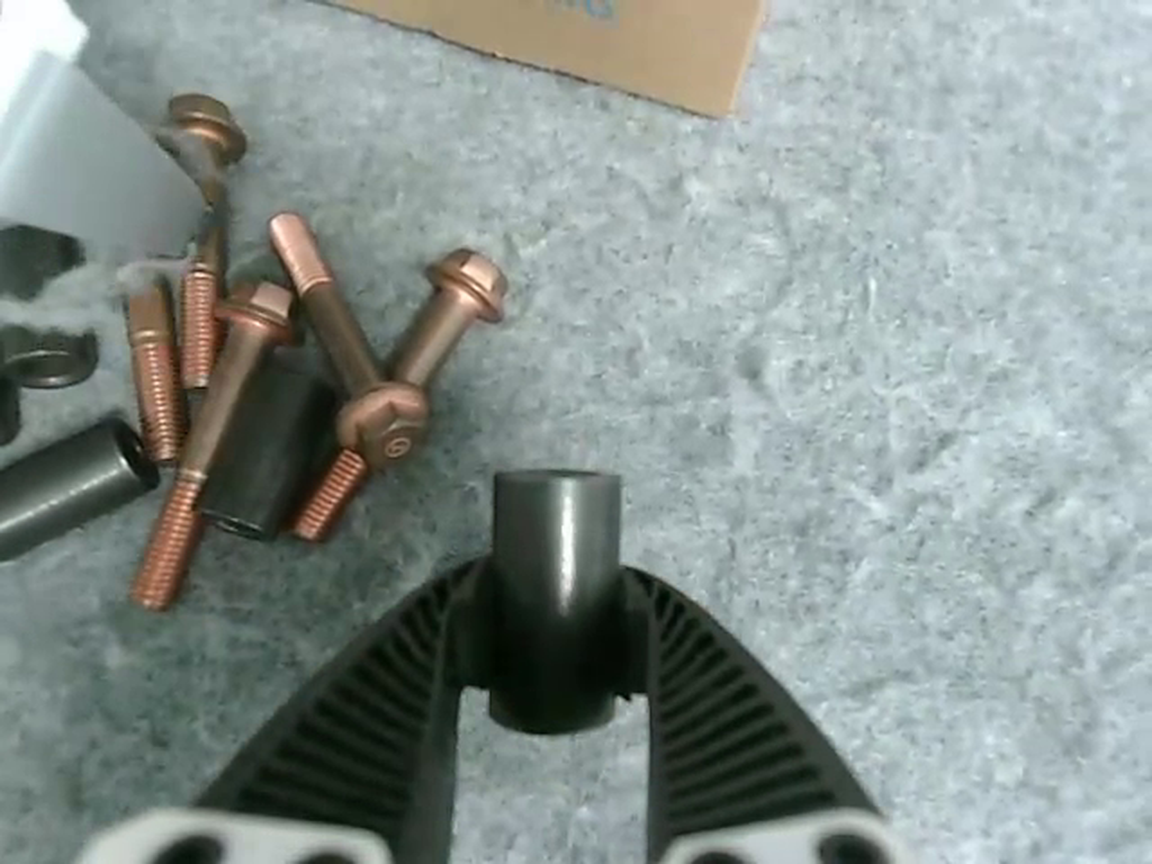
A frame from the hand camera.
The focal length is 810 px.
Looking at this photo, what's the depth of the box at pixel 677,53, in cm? Looks like 20.4 cm.
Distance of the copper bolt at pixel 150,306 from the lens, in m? I'd say 0.187 m.
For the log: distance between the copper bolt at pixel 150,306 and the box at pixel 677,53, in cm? Best guess: 14.0 cm.
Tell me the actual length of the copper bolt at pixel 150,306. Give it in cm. Maybe 4.1 cm.
